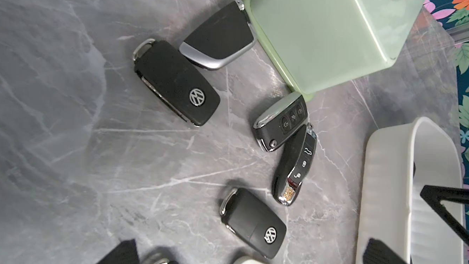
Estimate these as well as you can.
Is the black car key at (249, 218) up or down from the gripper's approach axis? down
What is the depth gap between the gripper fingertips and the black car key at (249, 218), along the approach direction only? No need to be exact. about 8 cm
